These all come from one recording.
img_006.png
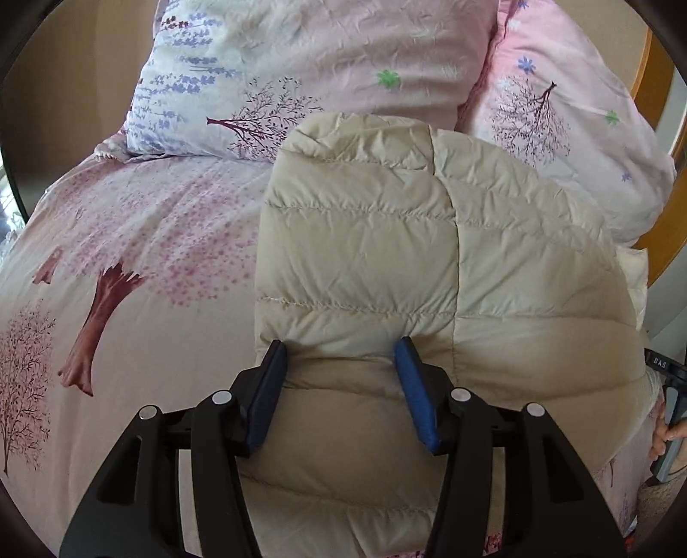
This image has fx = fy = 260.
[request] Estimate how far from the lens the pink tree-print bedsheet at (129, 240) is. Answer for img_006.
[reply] ~15.6 cm
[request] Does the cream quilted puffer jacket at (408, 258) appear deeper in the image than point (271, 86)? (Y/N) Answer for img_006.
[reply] N
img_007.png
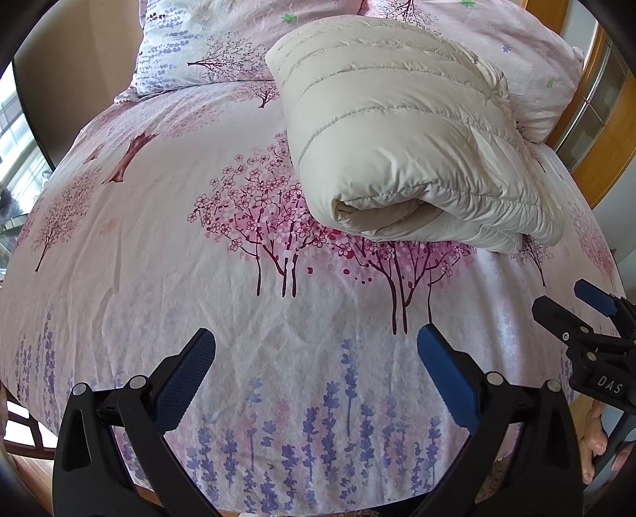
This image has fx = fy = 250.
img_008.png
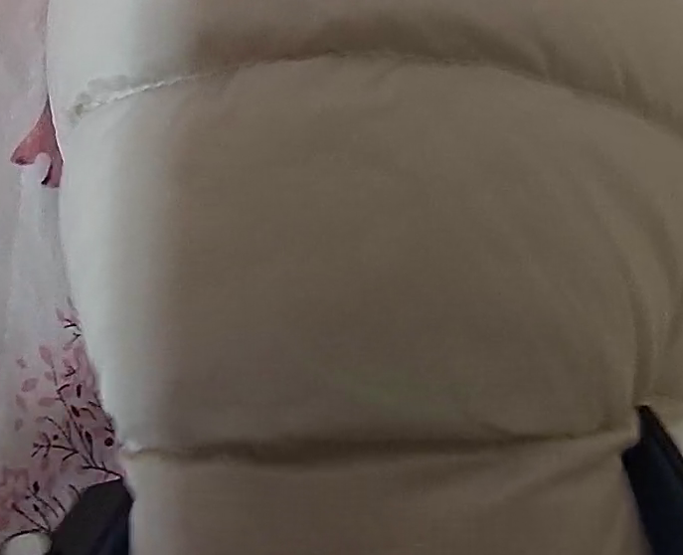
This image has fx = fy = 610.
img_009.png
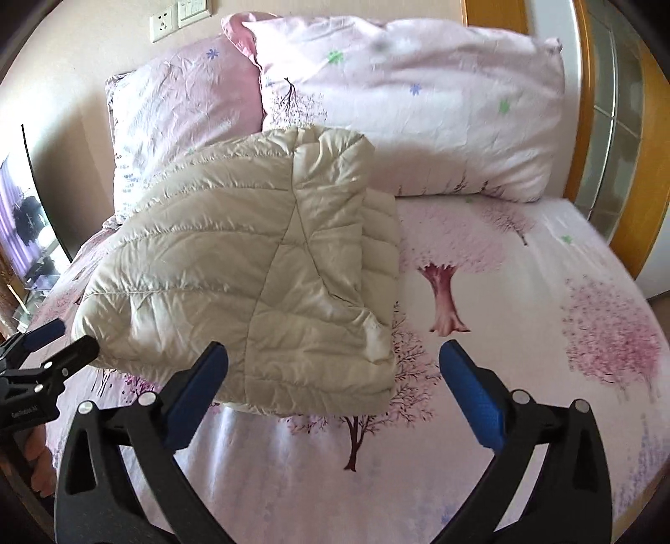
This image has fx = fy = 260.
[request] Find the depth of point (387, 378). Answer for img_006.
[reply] ~11.7 cm
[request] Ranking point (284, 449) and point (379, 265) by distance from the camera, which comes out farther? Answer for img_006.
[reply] point (379, 265)
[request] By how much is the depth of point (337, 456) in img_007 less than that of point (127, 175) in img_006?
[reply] 9.8 cm
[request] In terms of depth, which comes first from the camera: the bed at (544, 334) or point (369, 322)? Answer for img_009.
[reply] point (369, 322)
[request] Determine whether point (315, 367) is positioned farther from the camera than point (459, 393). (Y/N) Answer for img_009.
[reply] Y
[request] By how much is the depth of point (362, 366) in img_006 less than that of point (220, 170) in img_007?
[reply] 8.0 cm
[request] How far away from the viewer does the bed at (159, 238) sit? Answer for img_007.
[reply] ~15.9 cm
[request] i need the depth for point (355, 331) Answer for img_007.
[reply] ~14.7 cm
